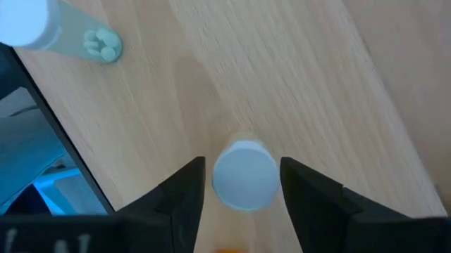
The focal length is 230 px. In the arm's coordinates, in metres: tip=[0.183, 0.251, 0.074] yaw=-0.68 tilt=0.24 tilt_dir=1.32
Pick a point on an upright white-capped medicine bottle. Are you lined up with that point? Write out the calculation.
Upright white-capped medicine bottle: pixel (244, 176)
Going straight down, the gripper lands at: (247, 163)
Error right in the picture ≈ -0.001 m
Error up in the picture ≈ 0.002 m
Picture right, in the arm's axes = (cos(yaw), sin(yaw)) = (cos(-0.68), sin(-0.68)) = (0.778, -0.629)
Picture up, in the arm's axes = (-sin(yaw), cos(yaw)) = (0.629, 0.778)
Move = error right · picture right + error up · picture up = -0.001 · (0.778, -0.629) + 0.002 · (0.629, 0.778) = (0.000, 0.002) m
Goal = tip + move = (0.183, 0.251) + (0.000, 0.002) = (0.183, 0.253) m
Distance to move = √(0.000² + 0.002²) = 0.002 m
Lined up (within 0.02 m)? 0.002 < 0.02, so yes
